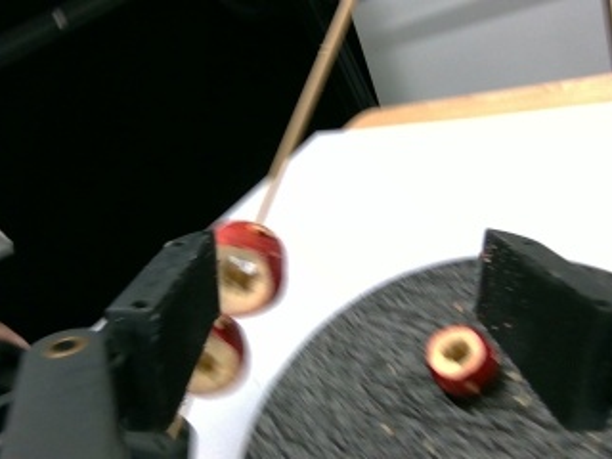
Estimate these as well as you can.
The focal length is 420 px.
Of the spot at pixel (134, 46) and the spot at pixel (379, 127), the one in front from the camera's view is the spot at pixel (379, 127).
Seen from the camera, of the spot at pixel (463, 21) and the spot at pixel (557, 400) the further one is the spot at pixel (463, 21).
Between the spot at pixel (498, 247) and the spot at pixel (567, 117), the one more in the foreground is the spot at pixel (498, 247).
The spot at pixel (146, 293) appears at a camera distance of 7 centimeters.
